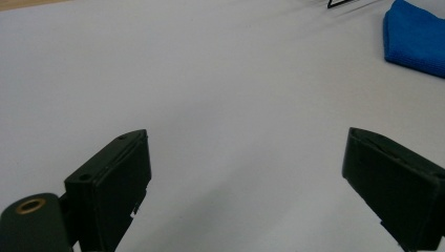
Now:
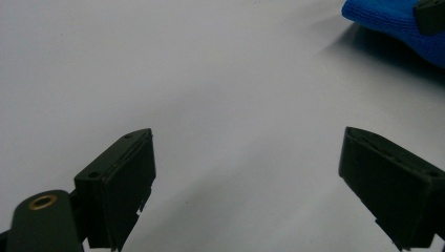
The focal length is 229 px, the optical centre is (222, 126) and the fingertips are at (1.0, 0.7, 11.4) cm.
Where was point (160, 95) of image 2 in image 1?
[158, 107]
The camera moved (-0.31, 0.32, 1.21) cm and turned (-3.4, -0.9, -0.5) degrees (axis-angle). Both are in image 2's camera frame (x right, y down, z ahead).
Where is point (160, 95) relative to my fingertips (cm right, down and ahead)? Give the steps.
Match in image 1: (158, 107)
Lens distortion: small
Corrected for the turn = (158, 107) rotated by (3.4, 0.9, 0.5) degrees = (162, 93)
Shift in x = 162 - 160 = 2 px, too small to triangulate
Depth ≈ 18.3 cm
Right of the camera = (x - centre x) * depth / focal length = (160 - 222) * 18.3 / 229 = -5.0 cm
Down from the camera = (y - centre y) * depth / focal length = (95 - 126) * 18.3 / 229 = -2.5 cm
From the fingertips = (right, down, depth) - fingertips = (-5.0, -2.5, 18.3) - (1.0, 0.7, 11.4) = (-6.0, -3.2, 6.9) cm
Between the fingers? no
